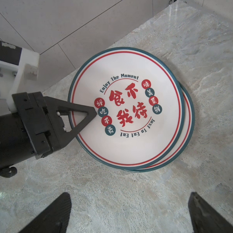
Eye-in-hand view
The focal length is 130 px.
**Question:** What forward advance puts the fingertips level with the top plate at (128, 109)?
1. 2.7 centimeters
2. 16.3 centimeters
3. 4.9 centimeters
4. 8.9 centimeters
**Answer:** 2

